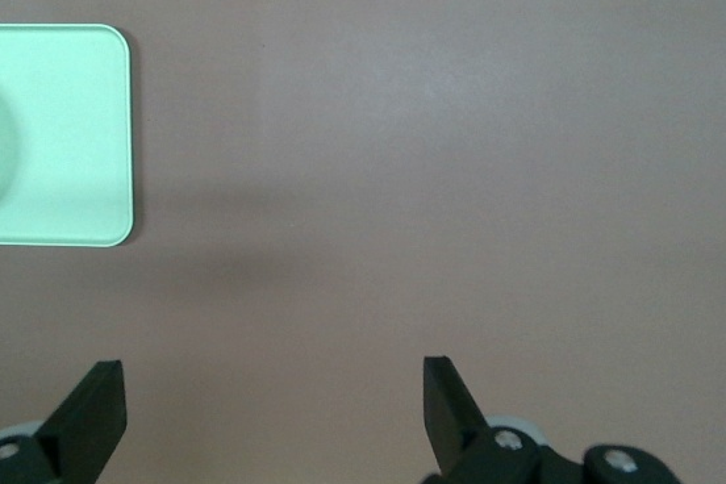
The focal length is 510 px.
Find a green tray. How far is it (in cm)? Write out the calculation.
Position in the image: (46, 87)
Endpoints: (8, 25), (8, 243)
Size in the image = 243 - 25 = 218 px
True size ≈ 26.7 cm
Depth = focal length * true size / size in the image = 510 * 26.7 / 218 = 62.5 cm
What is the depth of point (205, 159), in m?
0.614
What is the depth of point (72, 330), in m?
0.644
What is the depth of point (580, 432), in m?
0.632
